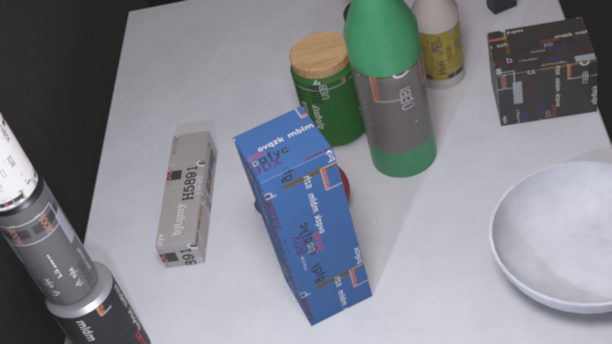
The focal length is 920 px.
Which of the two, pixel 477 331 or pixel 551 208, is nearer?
pixel 477 331

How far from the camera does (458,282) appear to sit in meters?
0.929

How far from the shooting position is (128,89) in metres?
1.270

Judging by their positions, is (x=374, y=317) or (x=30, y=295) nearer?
(x=374, y=317)

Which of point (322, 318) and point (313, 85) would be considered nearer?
point (322, 318)

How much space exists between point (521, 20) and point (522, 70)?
204 millimetres

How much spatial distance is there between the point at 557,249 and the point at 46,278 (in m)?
0.493

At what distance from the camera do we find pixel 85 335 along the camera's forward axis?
869 millimetres

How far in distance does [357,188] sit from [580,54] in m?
0.286

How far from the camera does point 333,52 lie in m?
1.030

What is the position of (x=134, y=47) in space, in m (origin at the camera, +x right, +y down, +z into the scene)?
(-0.248, -0.180, 1.336)

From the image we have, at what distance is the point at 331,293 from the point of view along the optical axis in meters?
0.910

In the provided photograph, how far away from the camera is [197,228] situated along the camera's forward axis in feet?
3.310

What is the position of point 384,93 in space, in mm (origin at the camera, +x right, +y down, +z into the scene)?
(82, -81, 957)

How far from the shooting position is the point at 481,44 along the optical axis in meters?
1.178

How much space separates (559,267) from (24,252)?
0.506 meters

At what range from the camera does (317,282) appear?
2.923 feet
